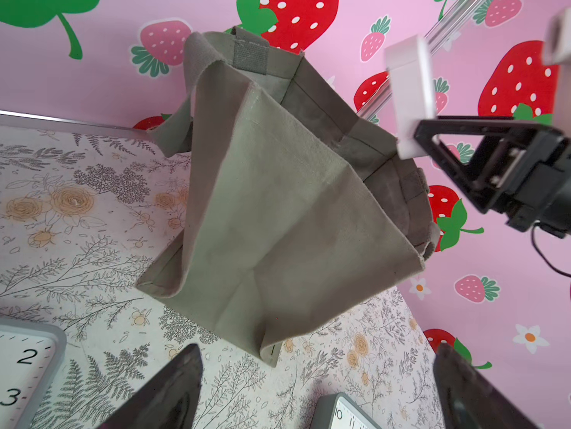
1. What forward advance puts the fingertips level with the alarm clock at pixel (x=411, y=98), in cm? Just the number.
16.3
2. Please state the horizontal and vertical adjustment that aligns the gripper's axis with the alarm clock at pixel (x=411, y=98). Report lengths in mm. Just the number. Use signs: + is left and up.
-72, 65
